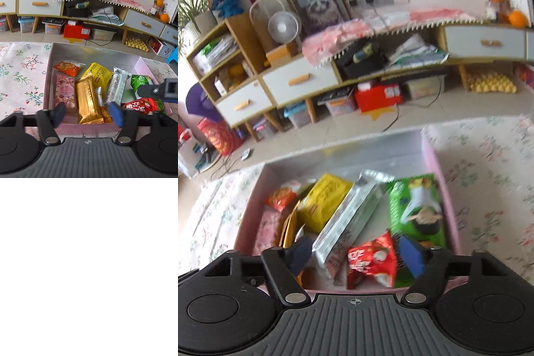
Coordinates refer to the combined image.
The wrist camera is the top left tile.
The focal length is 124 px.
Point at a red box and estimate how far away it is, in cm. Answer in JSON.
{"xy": [76, 31], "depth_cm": 100.9}
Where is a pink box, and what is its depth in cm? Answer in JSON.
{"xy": [85, 126], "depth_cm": 15.6}
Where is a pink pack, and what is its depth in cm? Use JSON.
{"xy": [65, 93], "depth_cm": 20.2}
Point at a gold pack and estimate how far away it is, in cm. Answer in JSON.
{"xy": [88, 102], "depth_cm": 19.4}
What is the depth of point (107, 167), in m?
0.041
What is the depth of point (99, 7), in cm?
96.4
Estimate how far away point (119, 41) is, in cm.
121.5
